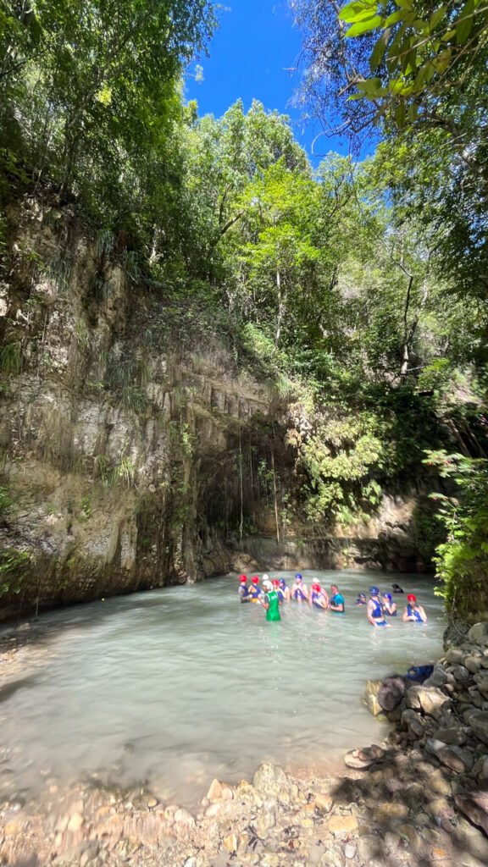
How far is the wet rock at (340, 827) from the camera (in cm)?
191.4
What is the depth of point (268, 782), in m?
2.33
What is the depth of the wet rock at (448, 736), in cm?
239.1
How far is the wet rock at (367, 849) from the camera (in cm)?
174.3
